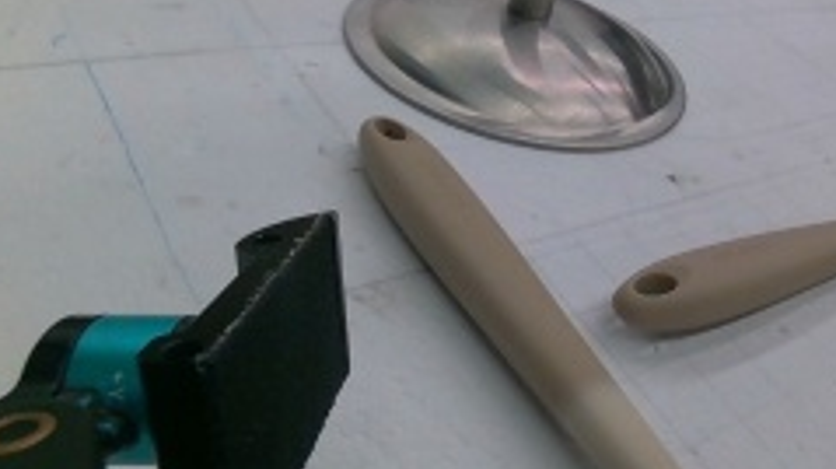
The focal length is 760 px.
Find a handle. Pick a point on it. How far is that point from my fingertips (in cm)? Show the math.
Where the fingertips would meet: pixel (593, 276), depth ~ 11.4 cm
Handle: pixel (438, 211), depth ~ 20.8 cm
Forward = object depth - fingertip depth = 20.8 - 11.4 = 9.4 cm
Right of the fingertips ~ -3.4 cm
Down from the fingertips ~ -1.2 cm
Distance = sqrt(forward**2 + right**2 + down**2) = sqrt(9.4**2 + (-3.4)**2 + (-1.2)**2) = 10.1 cm
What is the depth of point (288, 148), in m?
0.239
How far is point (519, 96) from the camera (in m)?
0.289
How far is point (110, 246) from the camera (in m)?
0.191
